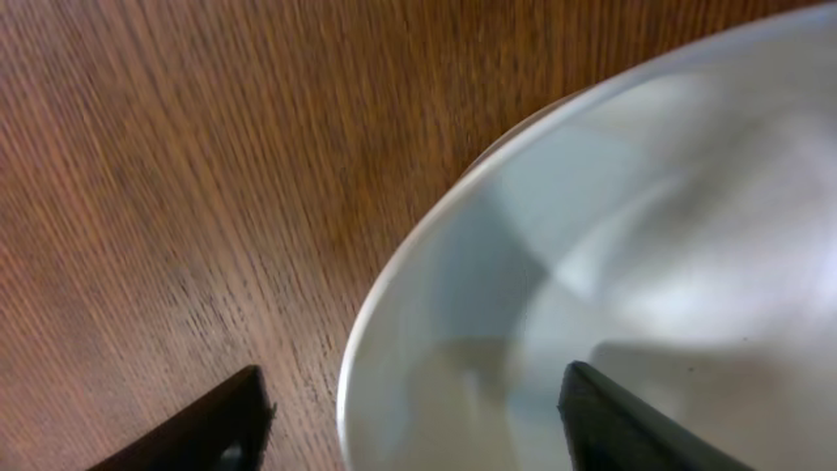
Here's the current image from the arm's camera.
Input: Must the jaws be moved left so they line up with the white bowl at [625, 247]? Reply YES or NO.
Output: NO.
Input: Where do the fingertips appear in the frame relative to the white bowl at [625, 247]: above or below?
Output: Below.
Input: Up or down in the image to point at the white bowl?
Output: Up.
